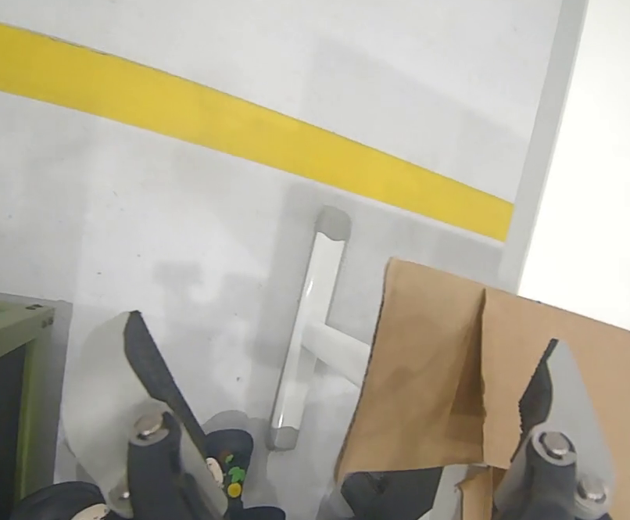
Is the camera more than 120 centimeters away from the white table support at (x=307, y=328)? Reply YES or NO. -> NO
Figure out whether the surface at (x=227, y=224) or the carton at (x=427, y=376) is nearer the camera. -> The carton at (x=427, y=376)
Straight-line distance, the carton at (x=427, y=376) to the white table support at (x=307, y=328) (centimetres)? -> 61.7 centimeters
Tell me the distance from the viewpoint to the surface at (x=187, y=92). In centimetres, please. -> 71.4 centimeters
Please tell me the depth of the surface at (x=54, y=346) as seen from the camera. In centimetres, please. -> 64.0 centimeters
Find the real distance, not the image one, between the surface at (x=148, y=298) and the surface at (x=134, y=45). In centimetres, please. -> 41.5 centimeters
